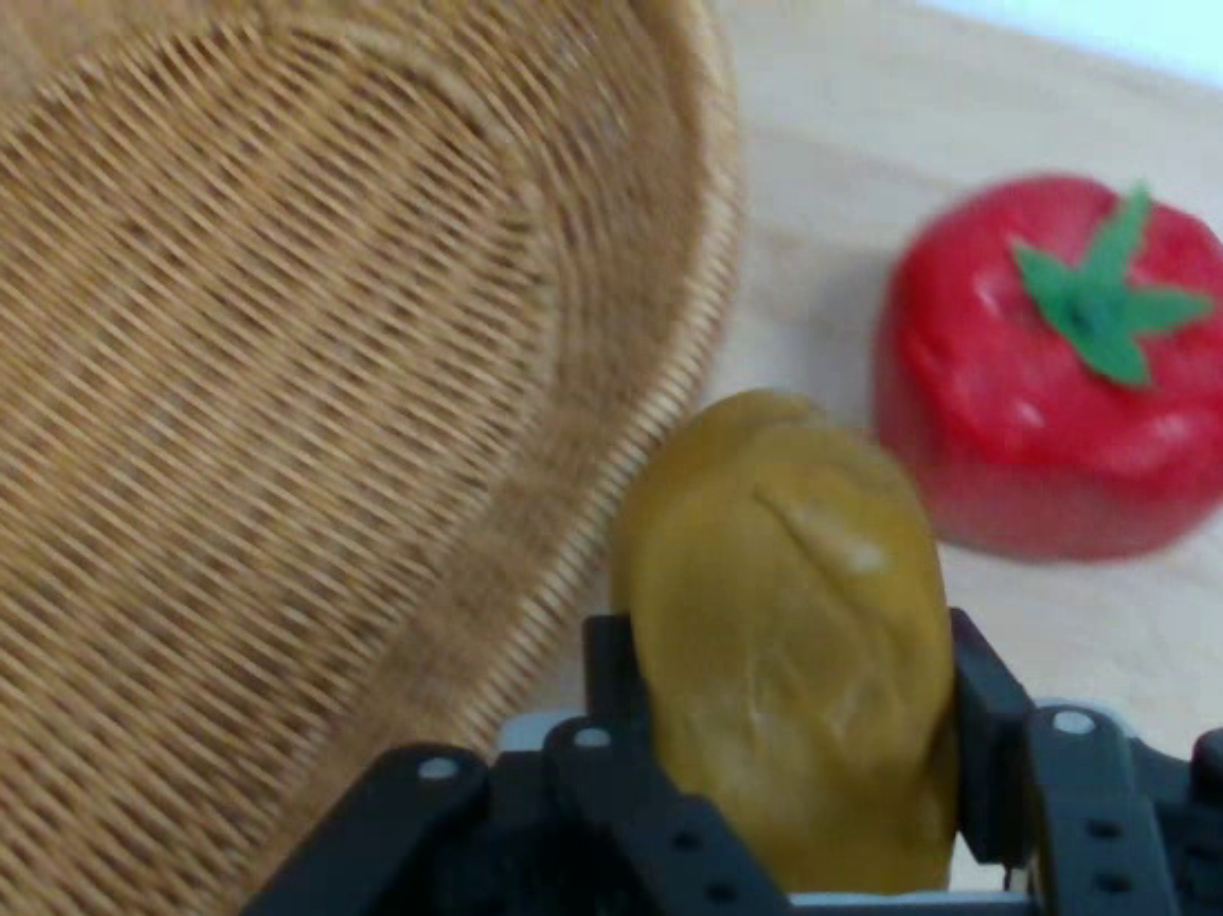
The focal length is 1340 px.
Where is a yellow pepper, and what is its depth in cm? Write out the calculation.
Pixel: (791, 627)
Edges: (637, 657), (950, 631)
Size in pixels = √((950 - 637)² + (657 - 631)²) = 314 px
Actual size ≈ 3.9 cm
Distance from the camera = focal length × actual size / size in pixels = 1340 × 3.9 / 314 = 16.6 cm
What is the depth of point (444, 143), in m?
0.345
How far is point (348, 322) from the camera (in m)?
0.336
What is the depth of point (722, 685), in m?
0.168
